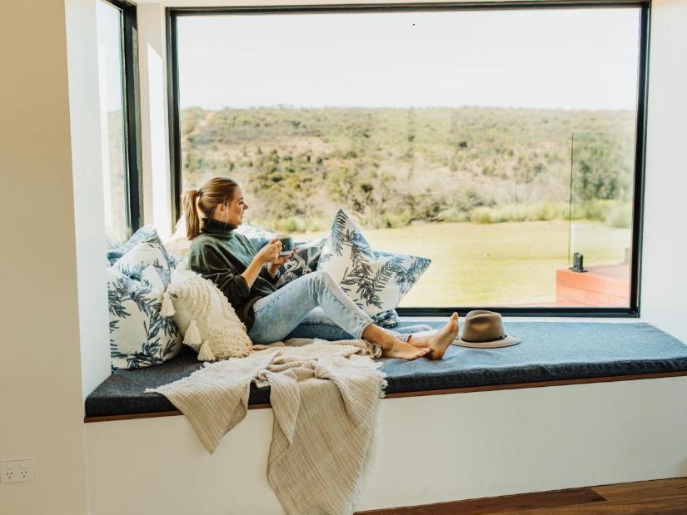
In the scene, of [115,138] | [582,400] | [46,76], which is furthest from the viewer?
[115,138]

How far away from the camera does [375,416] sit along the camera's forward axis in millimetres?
2982

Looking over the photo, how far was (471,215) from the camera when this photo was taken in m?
4.24

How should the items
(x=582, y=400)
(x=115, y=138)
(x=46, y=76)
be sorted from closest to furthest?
(x=46, y=76) → (x=582, y=400) → (x=115, y=138)

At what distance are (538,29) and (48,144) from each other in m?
2.57

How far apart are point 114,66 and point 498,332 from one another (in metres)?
2.17

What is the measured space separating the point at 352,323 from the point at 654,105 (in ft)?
6.30

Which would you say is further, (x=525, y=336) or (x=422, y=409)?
(x=525, y=336)

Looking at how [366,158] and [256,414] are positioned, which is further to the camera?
[366,158]

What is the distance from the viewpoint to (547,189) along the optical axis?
421cm

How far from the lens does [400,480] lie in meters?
3.05

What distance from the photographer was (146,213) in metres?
4.02

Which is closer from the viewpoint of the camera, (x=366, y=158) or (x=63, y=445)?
(x=63, y=445)

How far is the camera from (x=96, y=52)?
291 centimetres

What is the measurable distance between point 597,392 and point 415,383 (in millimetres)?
773

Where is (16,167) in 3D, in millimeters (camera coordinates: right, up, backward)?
(-1064, 292, -2636)

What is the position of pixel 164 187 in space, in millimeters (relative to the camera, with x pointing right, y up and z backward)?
(-915, 358, -4132)

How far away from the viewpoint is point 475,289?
168 inches

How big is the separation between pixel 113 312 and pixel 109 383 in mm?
282

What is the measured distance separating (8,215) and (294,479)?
4.38ft

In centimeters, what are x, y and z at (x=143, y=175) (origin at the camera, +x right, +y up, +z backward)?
(-100, 41, -403)

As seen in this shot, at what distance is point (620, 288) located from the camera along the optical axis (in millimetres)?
4206

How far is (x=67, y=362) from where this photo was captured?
2726mm
